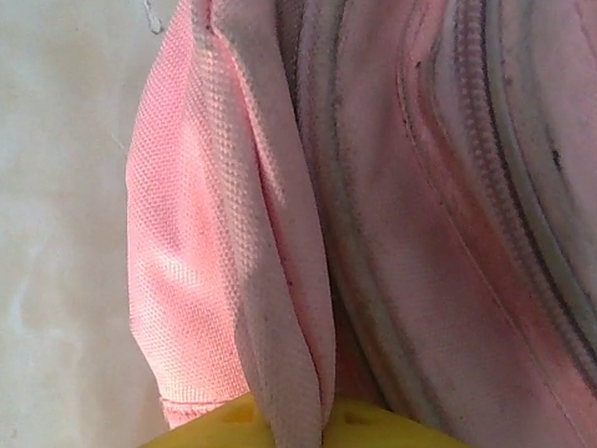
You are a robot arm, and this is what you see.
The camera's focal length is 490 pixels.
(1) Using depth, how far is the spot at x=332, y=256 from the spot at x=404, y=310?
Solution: 2.0 centimetres
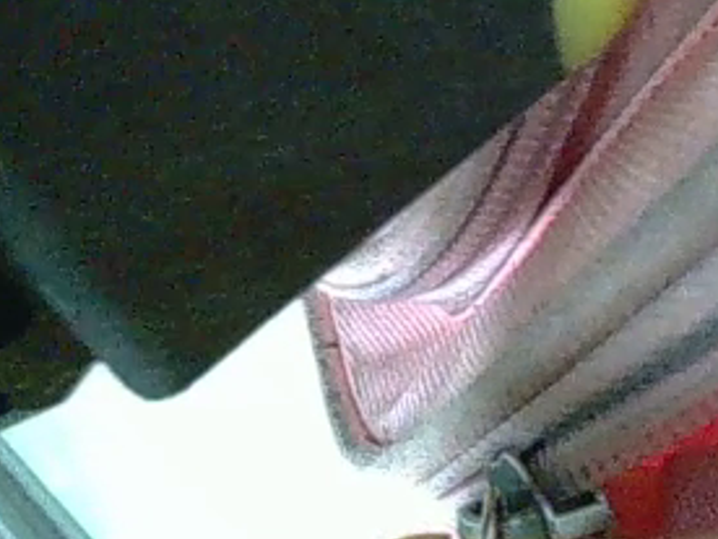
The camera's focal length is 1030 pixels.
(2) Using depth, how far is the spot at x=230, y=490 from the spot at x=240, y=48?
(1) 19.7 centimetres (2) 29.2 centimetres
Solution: (2)
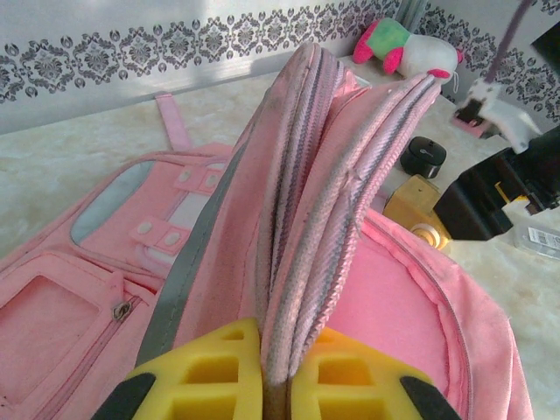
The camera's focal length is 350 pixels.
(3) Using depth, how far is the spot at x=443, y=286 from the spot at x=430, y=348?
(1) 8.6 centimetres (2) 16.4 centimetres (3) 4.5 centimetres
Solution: (3)
